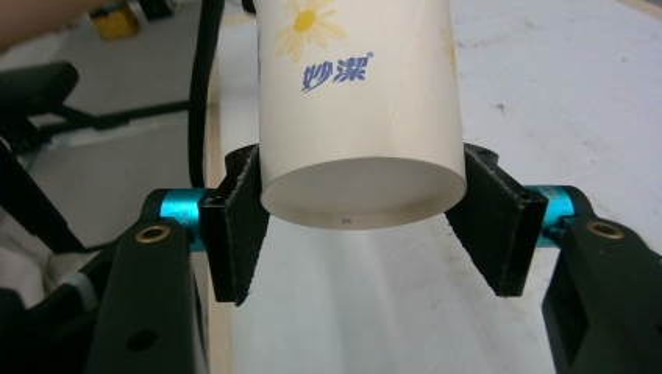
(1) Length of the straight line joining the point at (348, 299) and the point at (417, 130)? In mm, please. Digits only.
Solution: 156
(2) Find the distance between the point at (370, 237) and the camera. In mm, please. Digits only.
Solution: 235
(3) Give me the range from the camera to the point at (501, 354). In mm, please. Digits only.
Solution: 180
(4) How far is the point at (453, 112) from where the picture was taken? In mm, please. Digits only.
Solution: 85
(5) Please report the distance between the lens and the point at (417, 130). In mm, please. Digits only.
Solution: 75
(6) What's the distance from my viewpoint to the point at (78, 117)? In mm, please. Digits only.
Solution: 1354
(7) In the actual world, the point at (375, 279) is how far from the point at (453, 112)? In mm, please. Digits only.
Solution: 151
